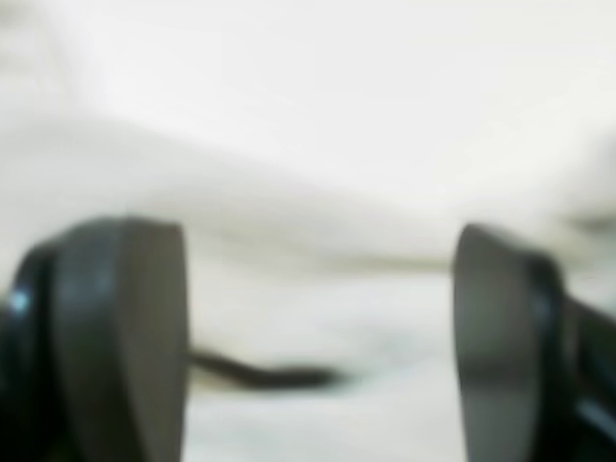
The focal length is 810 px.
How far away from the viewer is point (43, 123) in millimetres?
240

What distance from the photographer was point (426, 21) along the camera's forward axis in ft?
0.891

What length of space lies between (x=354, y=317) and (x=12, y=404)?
15.8 cm

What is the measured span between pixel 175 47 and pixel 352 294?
0.094 meters

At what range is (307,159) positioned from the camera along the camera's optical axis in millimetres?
249

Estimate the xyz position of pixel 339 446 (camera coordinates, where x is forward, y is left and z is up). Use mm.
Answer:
(212, -9, -58)

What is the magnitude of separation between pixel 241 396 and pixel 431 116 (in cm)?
10.7

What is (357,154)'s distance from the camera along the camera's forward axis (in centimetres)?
25.2

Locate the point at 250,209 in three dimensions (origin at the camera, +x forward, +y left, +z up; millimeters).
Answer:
(241, 17, 6)

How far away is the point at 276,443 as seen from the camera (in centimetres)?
21.1

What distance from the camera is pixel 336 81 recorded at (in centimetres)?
26.0

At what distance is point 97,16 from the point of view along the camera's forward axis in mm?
257

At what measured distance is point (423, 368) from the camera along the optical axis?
0.738ft

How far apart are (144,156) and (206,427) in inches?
3.25

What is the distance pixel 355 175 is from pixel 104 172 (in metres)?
0.074

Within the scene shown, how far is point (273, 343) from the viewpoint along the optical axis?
22.6 cm

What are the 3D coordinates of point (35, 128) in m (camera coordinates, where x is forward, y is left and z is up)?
(0.239, 0.079, 0.029)
